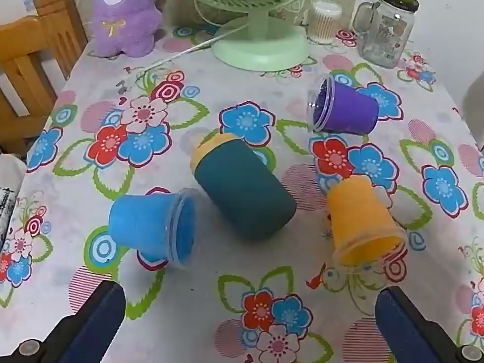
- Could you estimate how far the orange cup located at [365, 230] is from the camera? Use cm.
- About 25.7cm.
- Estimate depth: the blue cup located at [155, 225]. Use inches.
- 10.1in.
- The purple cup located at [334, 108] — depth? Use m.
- Close to 0.349m.
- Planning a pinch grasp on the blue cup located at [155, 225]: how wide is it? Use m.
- 0.062m wide.
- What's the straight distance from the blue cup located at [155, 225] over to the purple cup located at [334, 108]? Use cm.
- Approximately 24.5cm.
